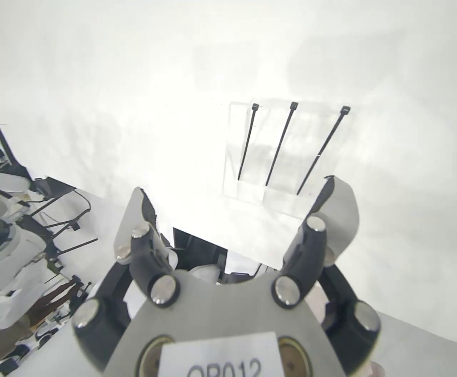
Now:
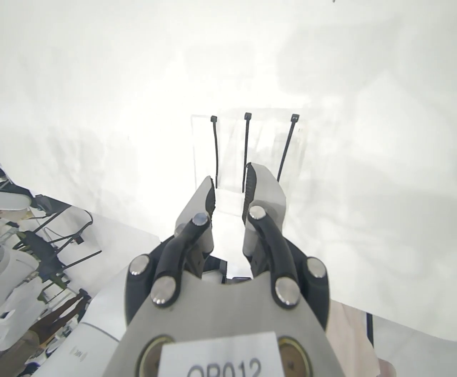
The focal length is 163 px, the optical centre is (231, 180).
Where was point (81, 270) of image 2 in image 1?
[75, 256]
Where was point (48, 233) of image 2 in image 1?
[44, 218]
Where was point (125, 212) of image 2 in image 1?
hidden
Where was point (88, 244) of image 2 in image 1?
[84, 231]
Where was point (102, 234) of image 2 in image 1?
[99, 222]
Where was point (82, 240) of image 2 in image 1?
[78, 226]
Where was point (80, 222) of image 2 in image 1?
[77, 209]
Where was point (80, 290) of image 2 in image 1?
[73, 276]
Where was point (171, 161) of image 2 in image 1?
[193, 150]
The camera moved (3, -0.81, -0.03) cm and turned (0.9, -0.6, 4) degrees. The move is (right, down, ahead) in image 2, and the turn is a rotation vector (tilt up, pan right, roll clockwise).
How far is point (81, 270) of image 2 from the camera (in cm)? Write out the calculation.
Same point in image 1: (75, 256)
Lens distortion: too large to triangulate
Estimated depth ≈ 297.3 cm
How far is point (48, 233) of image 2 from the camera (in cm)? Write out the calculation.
Same point in image 1: (44, 218)
Lens distortion: too large to triangulate
Estimated depth ≈ 253.9 cm
